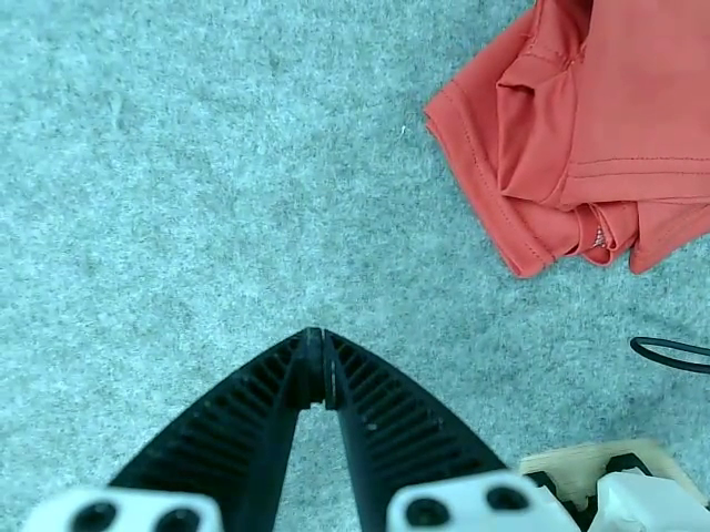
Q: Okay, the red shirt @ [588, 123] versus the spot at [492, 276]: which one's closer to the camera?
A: The red shirt @ [588, 123].
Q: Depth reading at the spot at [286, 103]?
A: 23.6 cm.
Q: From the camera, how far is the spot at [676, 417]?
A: 28.4 cm.
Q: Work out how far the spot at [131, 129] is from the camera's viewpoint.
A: 23.6 cm.
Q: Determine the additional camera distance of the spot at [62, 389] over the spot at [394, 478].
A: 17.7 cm.
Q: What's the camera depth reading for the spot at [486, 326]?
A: 26.6 cm.
